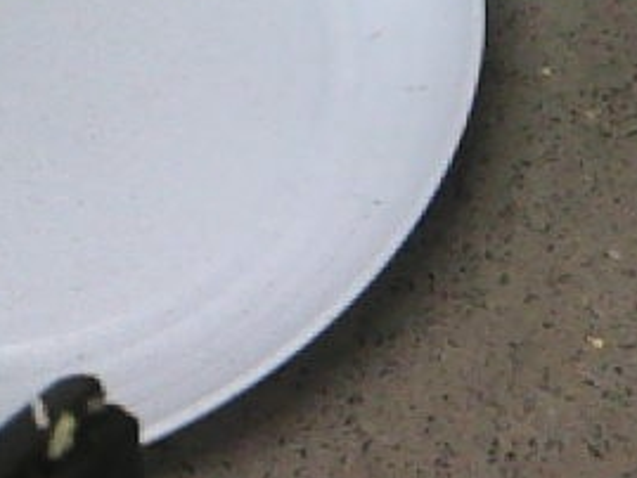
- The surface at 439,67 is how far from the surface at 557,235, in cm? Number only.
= 4.8
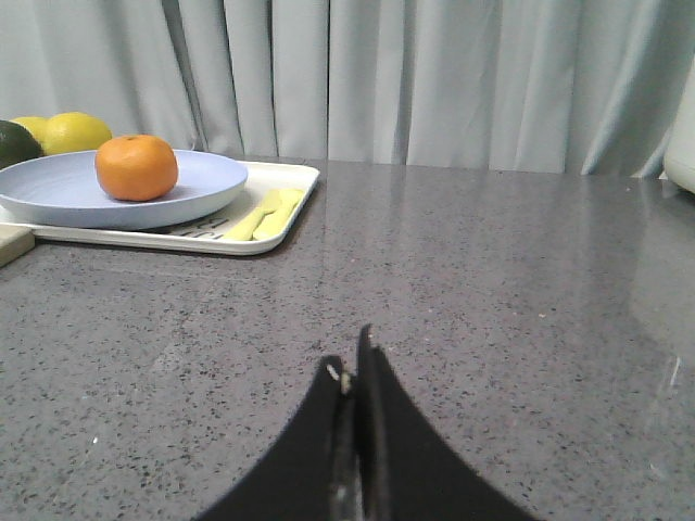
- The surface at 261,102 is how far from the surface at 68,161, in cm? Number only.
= 26.8
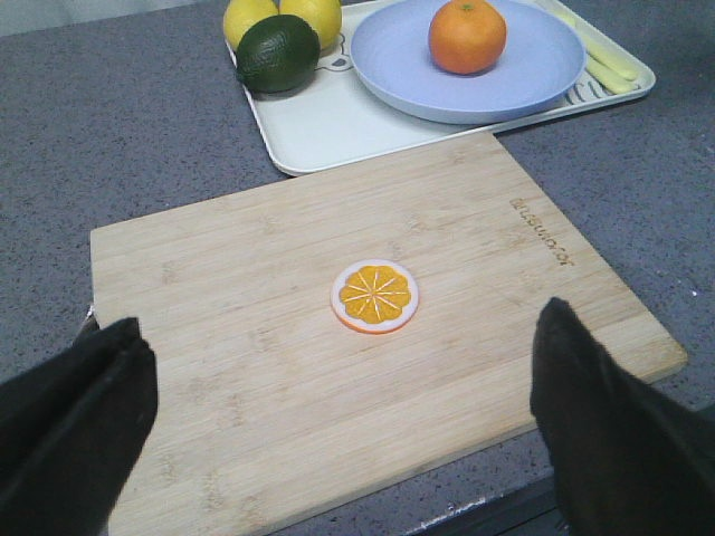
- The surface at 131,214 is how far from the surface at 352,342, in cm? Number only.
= 21.6
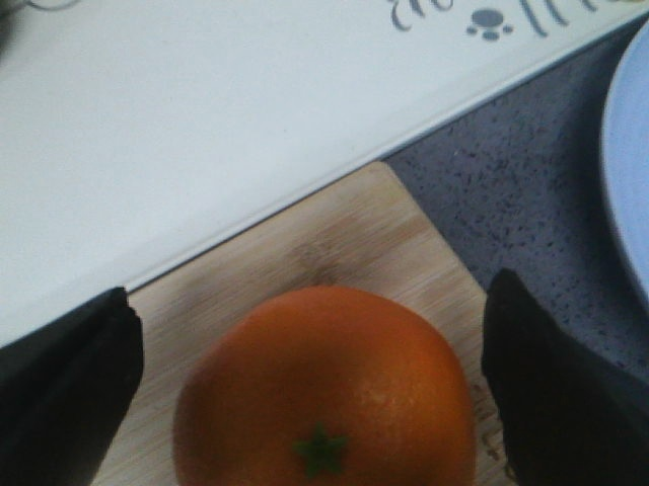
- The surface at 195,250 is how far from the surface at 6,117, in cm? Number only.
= 11.4
